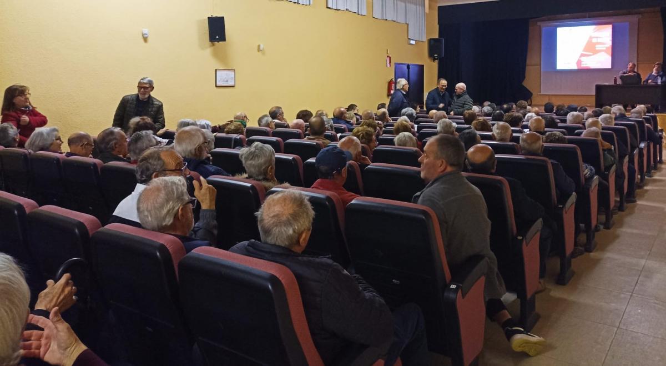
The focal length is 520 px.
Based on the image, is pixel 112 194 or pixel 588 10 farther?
pixel 588 10

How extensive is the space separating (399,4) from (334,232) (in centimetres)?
1156

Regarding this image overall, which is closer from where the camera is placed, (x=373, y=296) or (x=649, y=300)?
(x=373, y=296)

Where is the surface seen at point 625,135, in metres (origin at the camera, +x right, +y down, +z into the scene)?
(3.03, -0.49, 5.41)

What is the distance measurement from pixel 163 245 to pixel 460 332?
1.23m

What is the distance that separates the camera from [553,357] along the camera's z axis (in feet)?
8.50

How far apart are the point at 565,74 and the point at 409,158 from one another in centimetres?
1283

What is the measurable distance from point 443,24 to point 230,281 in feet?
47.0

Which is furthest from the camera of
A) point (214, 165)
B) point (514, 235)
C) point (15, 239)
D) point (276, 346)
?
point (214, 165)

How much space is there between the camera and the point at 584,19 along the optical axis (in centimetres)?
1400

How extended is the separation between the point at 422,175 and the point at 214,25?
650 cm

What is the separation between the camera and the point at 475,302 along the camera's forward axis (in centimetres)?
227

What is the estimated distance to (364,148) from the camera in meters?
4.36

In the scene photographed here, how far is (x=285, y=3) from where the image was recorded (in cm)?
968

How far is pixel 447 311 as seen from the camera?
6.87 feet

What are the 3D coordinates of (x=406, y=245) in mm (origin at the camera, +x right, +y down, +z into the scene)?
(296, 250, 2102)

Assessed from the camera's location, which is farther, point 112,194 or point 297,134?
point 297,134

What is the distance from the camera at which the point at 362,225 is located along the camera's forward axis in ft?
7.17

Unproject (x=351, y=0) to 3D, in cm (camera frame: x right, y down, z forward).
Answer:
(40, -392, 1123)

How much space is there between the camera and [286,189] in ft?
7.95

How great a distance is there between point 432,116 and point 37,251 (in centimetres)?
671

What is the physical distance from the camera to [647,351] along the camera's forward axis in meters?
2.60

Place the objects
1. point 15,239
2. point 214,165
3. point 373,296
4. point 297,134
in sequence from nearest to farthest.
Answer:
1. point 373,296
2. point 15,239
3. point 214,165
4. point 297,134
